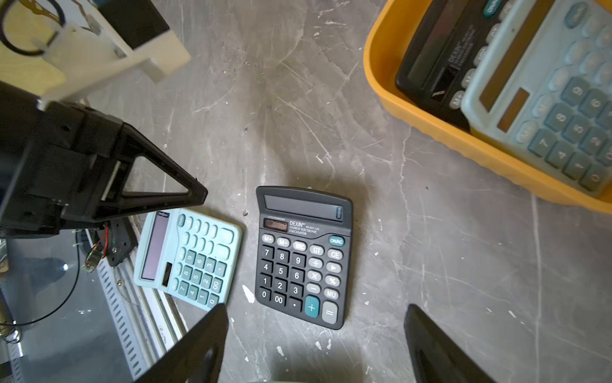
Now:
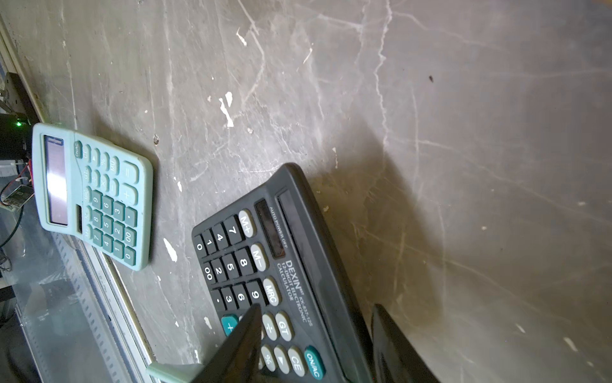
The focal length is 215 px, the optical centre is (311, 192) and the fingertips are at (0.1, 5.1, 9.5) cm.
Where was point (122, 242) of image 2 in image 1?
[207, 290]
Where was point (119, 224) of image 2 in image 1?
[208, 275]
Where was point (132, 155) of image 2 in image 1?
[229, 224]
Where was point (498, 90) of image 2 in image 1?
[457, 194]
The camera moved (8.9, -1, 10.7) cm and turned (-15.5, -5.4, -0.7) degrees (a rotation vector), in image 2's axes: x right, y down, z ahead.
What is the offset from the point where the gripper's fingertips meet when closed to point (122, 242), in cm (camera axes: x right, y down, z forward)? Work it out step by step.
Same point in image 1: (207, 290)
Lens distortion: small
Without the rotation = (207, 290) rotated by (15.5, 5.4, 0.7) degrees = (237, 223)
Disparity in x = 237 − 122 = 115 px
Pixels from centre = 237 − 311 = -74 px
Depth = (focal length × move right − pixels from centre × move ahead) ÷ disparity = (215 × 8.9 − (-74) × 10.7) ÷ 115 = (1913.5 − (-791.8)) ÷ 115 = 2705.3 ÷ 115 = 23.5 cm
Right of the camera ≈ -20.8 cm
Down from the camera ≈ 5.1 cm
From the fingertips = (right, down, depth) − fingertips = (-20.8, 5.1, 23.5) − (0.1, 5.1, 9.5) = (-20.9, 0.0, 14.0) cm
Between the fingers? no
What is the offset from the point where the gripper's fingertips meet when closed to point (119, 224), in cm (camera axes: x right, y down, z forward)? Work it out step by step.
Same point in image 1: (208, 275)
Lens distortion: small
Without the rotation = (208, 275) rotated by (15.5, 5.4, 0.7) degrees = (237, 210)
Disparity in x = 237 − 119 = 118 px
Pixels from centre = 237 − 311 = -74 px
Depth = (focal length × move right − pixels from centre × move ahead) ÷ disparity = (215 × 8.9 − (-74) × 10.7) ÷ 118 = (1913.5 − (-791.8)) ÷ 118 = 2705.3 ÷ 118 = 22.9 cm
Right of the camera ≈ -20.6 cm
Down from the camera ≈ 3.2 cm
From the fingertips = (right, down, depth) − fingertips = (-20.6, 3.2, 22.9) − (0.1, 5.1, 9.5) = (-20.7, -1.9, 13.4) cm
Between the fingers? no
